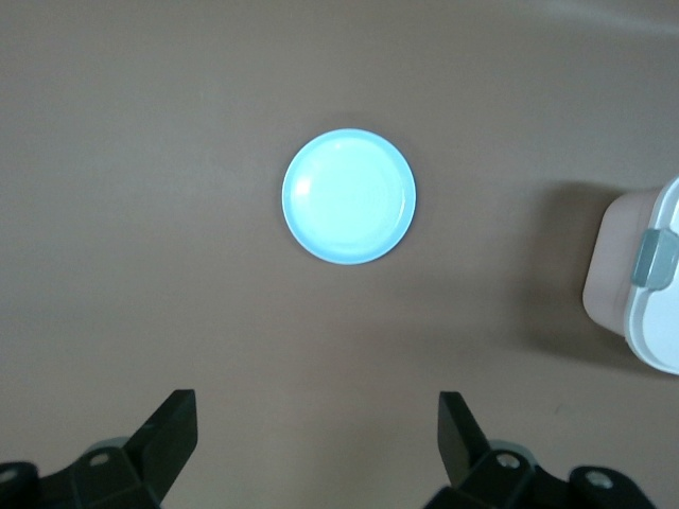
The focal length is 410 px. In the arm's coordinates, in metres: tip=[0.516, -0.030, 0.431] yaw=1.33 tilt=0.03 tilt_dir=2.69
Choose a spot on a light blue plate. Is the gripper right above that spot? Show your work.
Light blue plate: at (347, 185)
Going straight down, the gripper lands at: (334, 283)
Gap right in the picture ≈ 0.020 m
Gap up in the picture ≈ 0.140 m
Picture right, in the arm's axes = (cos(yaw), sin(yaw)) = (cos(1.33), sin(1.33)) = (0.238, 0.971)
Picture up, in the arm's axes = (-sin(yaw), cos(yaw)) = (-0.971, 0.238)
Move = gap right × picture right + gap up × picture up = 0.020 × (0.238, 0.971) + 0.140 × (-0.971, 0.238) = (-0.131, 0.053) m
Target = tip + move = (0.516, -0.030) + (-0.131, 0.053) = (0.385, 0.023) m
Length of the move = √((-0.131)² + 0.053²) = 0.141 m
Lined up (within 0.02 m)? 0.141 ≥ 0.02, so no
